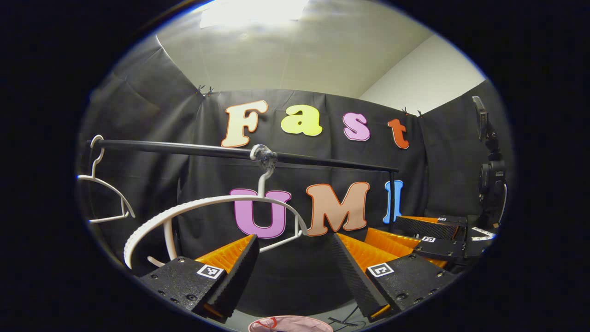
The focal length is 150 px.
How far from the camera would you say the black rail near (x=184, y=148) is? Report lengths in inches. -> Seen from the camera, the black rail near (x=184, y=148) lies at a depth of 5.8 in.
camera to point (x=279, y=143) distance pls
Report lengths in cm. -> The camera sees point (x=279, y=143) at a depth of 60.8 cm.
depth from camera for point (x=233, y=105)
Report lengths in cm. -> Seen from the camera, point (x=233, y=105) lies at a depth of 65.0 cm.
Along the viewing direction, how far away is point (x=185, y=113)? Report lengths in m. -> The range from the camera to point (x=185, y=113) is 0.591 m.
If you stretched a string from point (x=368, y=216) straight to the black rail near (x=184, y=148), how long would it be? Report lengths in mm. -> The real-world distance between point (x=368, y=216) and the black rail near (x=184, y=148) is approximately 718 mm.
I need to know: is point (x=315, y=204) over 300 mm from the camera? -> Yes
